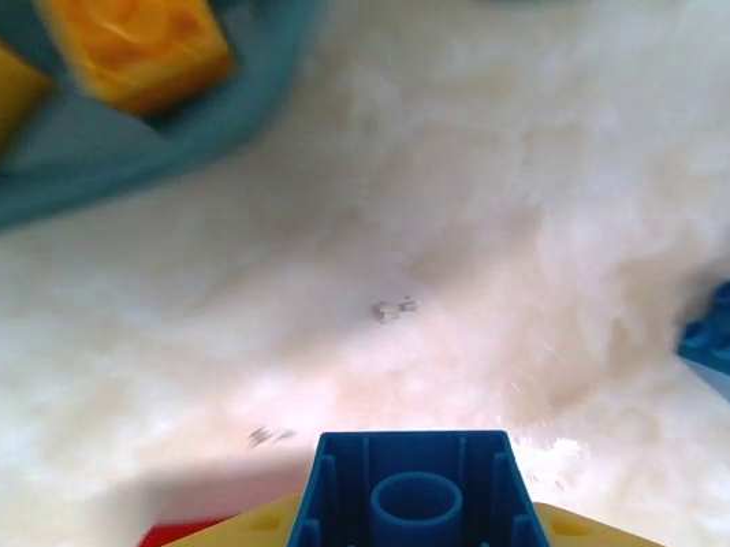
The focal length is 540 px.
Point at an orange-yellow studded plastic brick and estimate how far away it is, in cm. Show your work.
Pixel: (142, 55)
Edge pixels: (66, 57), (233, 57)
Apparent size = 233 − 66 = 167 px
Real size ≈ 3.6 cm
Distance from the camera = focal length × real size / apparent size = 540 × 3.6 / 167 = 11.6 cm
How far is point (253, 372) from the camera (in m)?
0.162
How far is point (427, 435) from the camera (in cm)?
9.1
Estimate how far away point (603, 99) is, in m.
0.158
